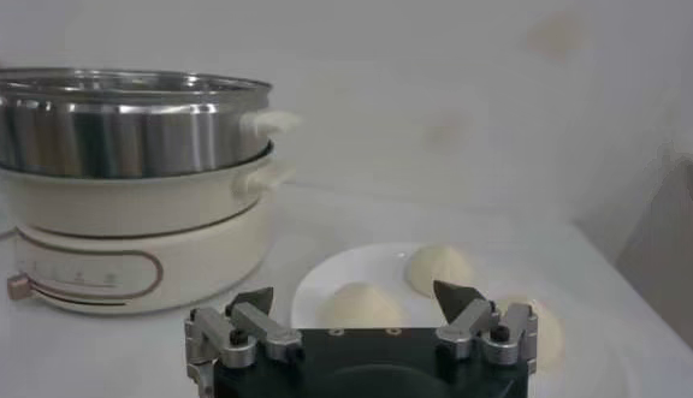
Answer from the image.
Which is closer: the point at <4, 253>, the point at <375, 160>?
The point at <4, 253>

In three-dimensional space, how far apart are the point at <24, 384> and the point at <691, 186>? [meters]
Approximately 0.943m

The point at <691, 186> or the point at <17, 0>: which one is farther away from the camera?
The point at <17, 0>

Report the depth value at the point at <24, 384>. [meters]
Approximately 0.308m

